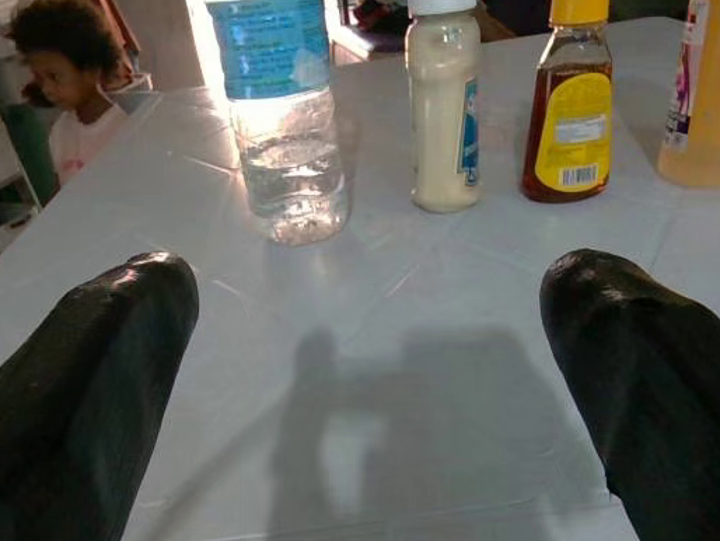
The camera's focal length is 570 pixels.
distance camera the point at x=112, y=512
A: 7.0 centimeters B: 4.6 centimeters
A

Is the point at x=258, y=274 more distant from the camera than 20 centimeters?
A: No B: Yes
B

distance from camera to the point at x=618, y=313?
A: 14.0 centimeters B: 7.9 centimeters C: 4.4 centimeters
B

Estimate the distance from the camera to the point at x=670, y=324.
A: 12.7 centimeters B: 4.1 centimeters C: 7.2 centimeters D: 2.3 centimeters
C

